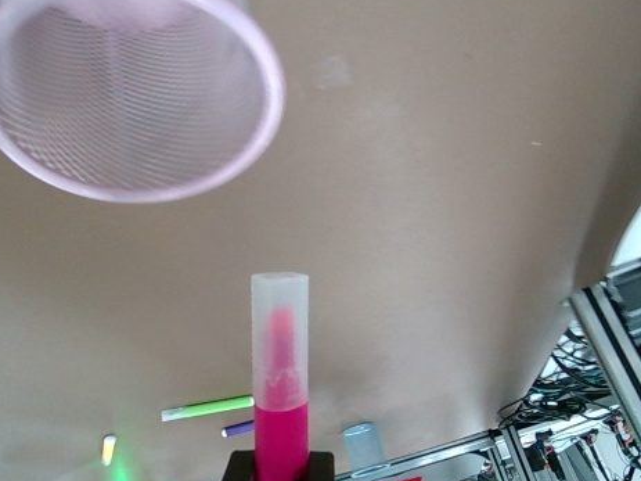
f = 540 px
Q: whats closer to the camera the spot at (67, 70) or the marker near (281, 398)
A: The marker near (281, 398)
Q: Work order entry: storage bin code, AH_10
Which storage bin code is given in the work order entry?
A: The storage bin code is AH_10.
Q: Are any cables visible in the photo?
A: Yes, they are.
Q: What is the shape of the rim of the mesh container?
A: Round, like a ring
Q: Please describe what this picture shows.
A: A gripper holds a capped pink marker above a beige surface, with a pale pink mesh container, other markers and a translucent cup nearby, and metal framing and wiring at the right.
